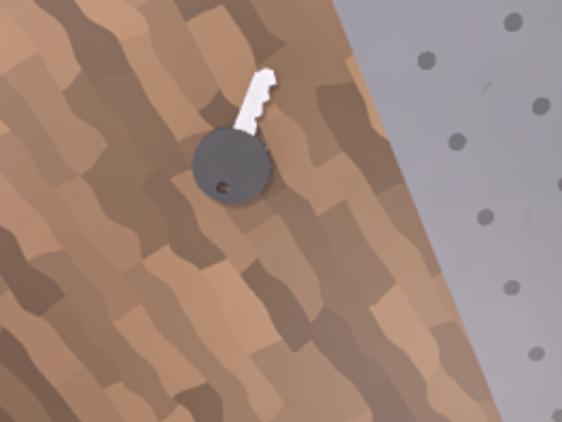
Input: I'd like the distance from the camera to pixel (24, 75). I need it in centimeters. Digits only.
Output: 21.0
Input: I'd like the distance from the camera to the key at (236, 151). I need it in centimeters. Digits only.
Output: 21.5
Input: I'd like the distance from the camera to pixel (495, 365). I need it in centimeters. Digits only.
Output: 24.4
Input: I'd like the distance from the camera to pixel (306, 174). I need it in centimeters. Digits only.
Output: 22.1
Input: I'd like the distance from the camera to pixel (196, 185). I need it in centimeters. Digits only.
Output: 22.2
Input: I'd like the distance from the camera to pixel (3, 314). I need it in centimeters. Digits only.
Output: 23.5
